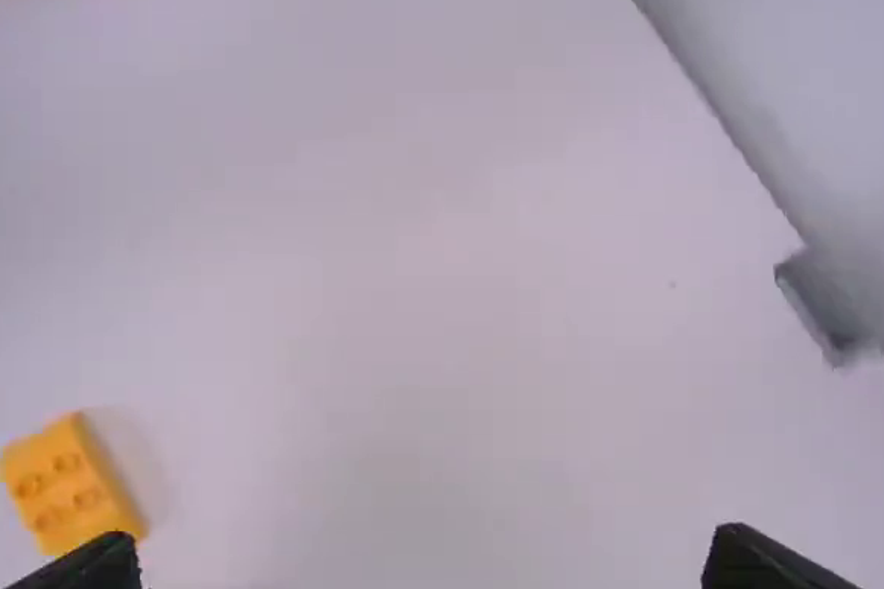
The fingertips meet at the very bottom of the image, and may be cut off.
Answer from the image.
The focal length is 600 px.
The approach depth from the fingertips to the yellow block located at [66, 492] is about 11.7 centimeters.
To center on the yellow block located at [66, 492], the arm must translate left.
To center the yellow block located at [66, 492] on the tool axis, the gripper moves 14.4 centimeters to the left and 8.5 centimeters down.
